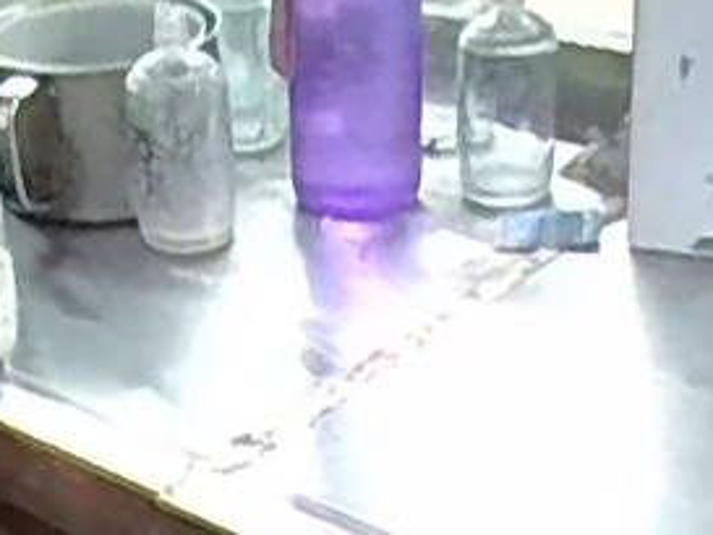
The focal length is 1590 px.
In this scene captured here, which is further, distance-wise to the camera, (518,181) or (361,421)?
(518,181)

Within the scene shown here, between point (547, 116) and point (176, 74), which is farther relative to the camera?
point (547, 116)

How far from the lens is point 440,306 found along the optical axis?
80.0cm

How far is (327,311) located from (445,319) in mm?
59

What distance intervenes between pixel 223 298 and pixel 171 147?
0.089m

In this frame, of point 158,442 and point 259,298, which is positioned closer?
point 158,442

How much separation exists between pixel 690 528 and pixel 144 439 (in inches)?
9.21

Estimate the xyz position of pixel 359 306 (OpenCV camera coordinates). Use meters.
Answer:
(0.001, 0.020, 0.790)

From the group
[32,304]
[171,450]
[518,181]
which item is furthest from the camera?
[518,181]

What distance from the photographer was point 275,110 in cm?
99.8

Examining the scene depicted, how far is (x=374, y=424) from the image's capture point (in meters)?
0.710

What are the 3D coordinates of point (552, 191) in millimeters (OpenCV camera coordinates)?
(113, -43, 928)

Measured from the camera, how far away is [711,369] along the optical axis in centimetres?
72.7

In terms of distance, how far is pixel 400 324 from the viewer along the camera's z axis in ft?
2.513

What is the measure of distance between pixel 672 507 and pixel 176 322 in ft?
0.971

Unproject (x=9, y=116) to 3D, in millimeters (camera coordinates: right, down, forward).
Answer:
(-184, -80, 839)

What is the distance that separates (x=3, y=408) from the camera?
700 mm

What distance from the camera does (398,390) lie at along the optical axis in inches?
29.06

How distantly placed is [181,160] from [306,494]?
0.264 metres

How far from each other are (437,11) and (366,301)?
0.292 metres

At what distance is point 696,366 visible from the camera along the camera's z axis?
2.409ft

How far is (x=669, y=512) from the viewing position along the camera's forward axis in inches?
24.02

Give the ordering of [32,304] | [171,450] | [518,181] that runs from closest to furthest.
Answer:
[171,450], [32,304], [518,181]
